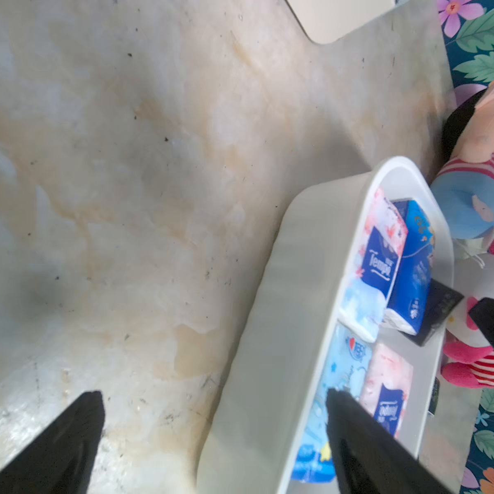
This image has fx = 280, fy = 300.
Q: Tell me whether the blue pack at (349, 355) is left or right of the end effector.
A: right
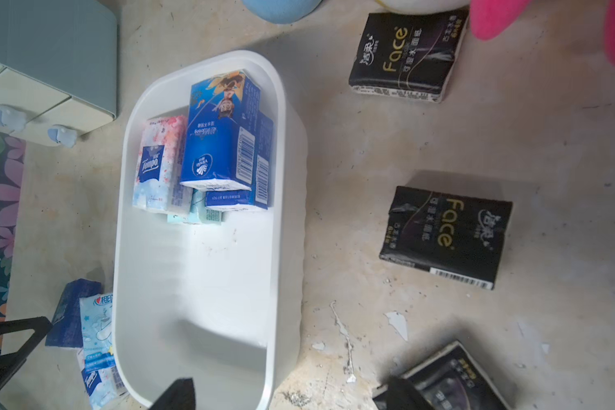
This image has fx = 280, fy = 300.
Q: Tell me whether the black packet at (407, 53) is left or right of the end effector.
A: right
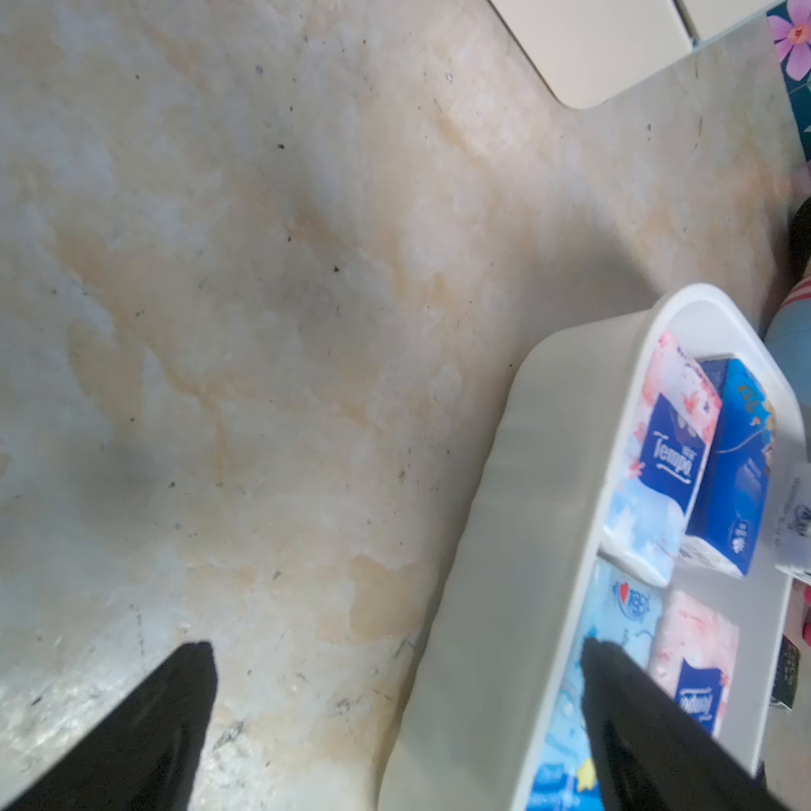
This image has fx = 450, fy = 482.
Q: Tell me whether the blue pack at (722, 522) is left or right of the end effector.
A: right
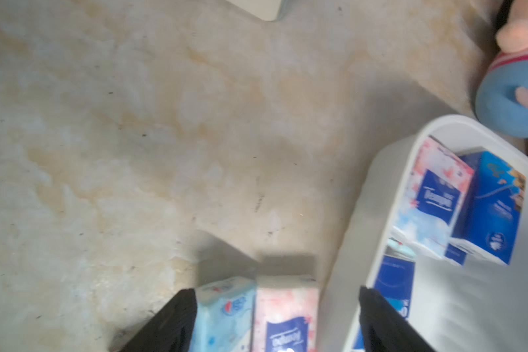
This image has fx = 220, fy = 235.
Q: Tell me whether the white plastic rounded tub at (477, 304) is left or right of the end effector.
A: right
